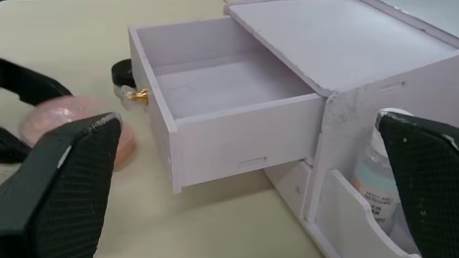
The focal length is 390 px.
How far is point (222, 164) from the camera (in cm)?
23.1
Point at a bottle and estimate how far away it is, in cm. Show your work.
Pixel: (373, 178)
Endpoints: (364, 148), (389, 233)
Span in the image = sqrt((389 - 364)^2 + (233 - 148)^2) = 89 px
Actual span ≈ 5.5 cm
Distance = focal length * actual span / span in the image = 390 * 5.5 / 89 = 24.1 cm
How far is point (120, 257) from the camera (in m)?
0.261
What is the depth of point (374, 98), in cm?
23.5
